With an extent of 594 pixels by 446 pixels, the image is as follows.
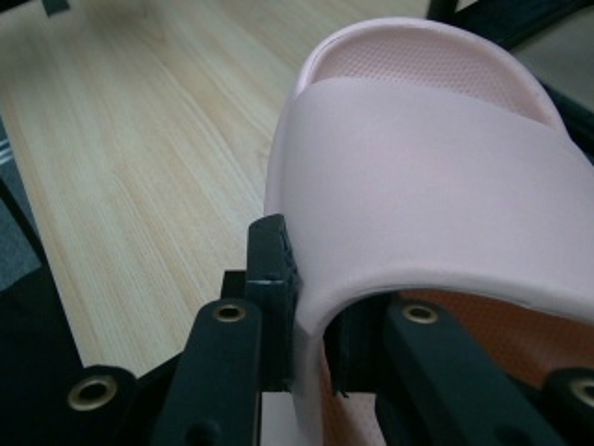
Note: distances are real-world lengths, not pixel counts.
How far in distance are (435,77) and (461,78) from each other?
0.038 feet

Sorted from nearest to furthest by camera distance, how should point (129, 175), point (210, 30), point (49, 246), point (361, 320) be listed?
point (361, 320)
point (49, 246)
point (129, 175)
point (210, 30)

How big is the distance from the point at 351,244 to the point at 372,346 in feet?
0.069

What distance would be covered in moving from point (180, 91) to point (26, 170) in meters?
0.109

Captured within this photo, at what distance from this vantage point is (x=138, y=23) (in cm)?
31.1

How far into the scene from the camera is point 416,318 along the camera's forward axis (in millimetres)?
72

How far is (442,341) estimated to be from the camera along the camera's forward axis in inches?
2.54

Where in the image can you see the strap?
(433,168)

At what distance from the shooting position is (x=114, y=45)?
298mm

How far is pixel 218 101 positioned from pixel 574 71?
0.217 meters

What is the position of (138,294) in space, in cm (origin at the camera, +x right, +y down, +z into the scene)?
(-7.7, 3.5, 19.1)

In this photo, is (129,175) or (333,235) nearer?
(333,235)

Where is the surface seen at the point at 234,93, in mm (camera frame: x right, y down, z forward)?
(-41, -84, 261)

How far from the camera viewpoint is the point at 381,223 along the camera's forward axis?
0.089m

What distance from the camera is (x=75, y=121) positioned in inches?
10.14

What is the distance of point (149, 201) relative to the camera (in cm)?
22.0

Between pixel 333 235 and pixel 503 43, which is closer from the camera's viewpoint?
pixel 333 235

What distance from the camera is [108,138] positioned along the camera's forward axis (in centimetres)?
24.7
